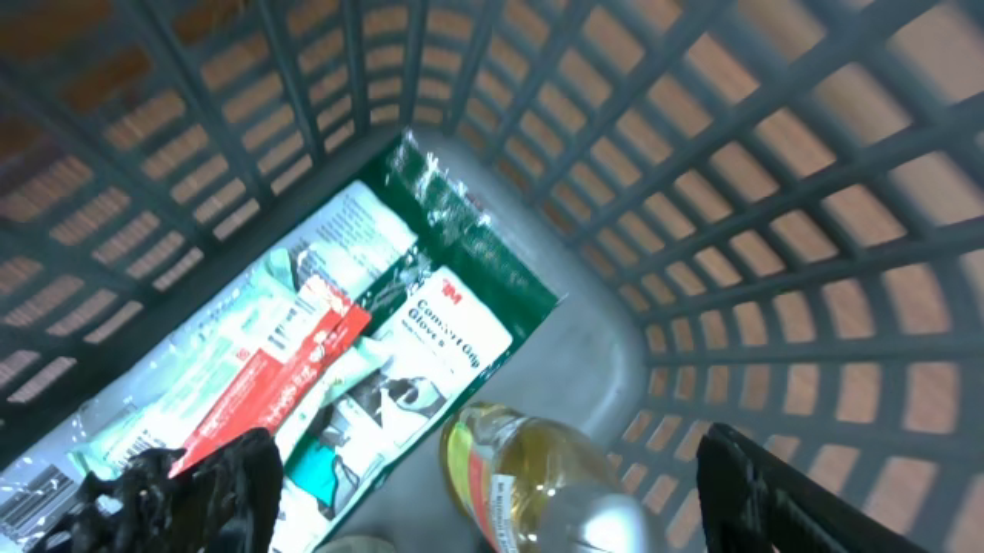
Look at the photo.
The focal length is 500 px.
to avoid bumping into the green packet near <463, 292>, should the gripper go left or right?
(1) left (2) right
2
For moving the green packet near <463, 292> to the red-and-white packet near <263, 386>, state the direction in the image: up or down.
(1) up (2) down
2
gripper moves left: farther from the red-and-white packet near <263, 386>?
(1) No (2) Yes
1
